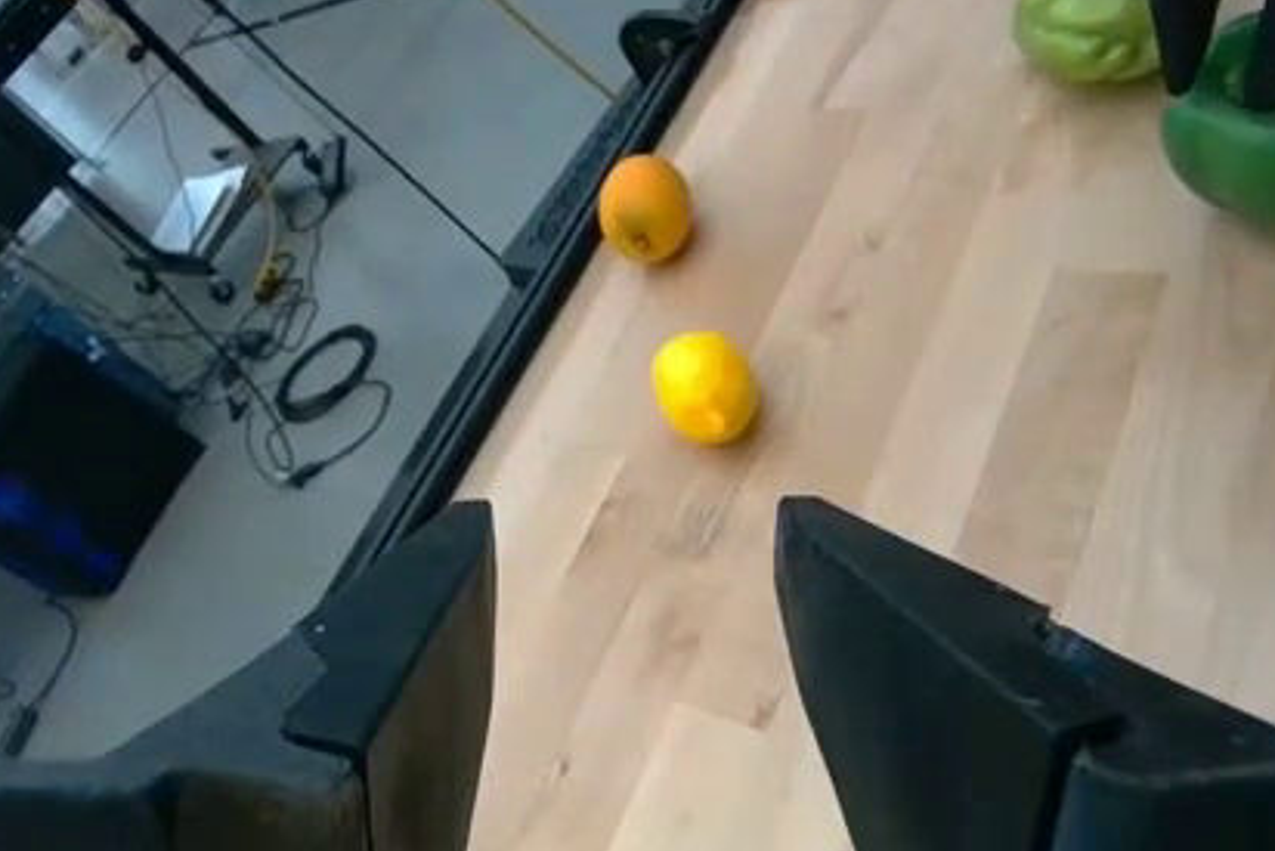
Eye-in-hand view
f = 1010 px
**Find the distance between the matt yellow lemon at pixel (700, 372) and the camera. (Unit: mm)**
501

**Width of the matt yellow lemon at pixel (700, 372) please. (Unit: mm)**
51

